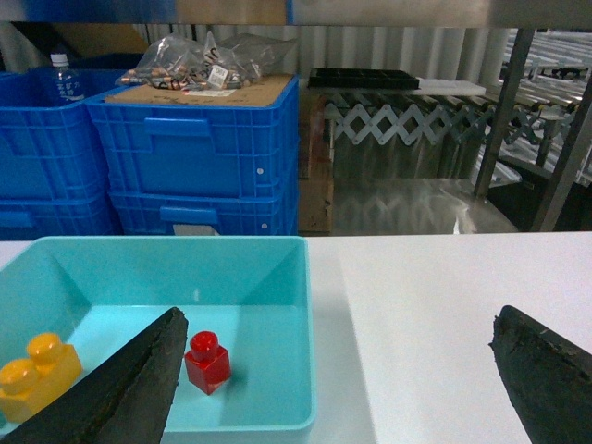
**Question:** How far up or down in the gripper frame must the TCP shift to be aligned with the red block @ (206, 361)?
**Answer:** Down: 21.2 centimeters.

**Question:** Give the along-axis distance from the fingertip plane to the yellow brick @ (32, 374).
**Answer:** About 13.6 centimeters.

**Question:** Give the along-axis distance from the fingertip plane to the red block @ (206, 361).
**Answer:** About 16.5 centimeters.

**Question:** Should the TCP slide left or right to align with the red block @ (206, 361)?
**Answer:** Left.

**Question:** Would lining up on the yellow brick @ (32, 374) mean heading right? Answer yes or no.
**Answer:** No.

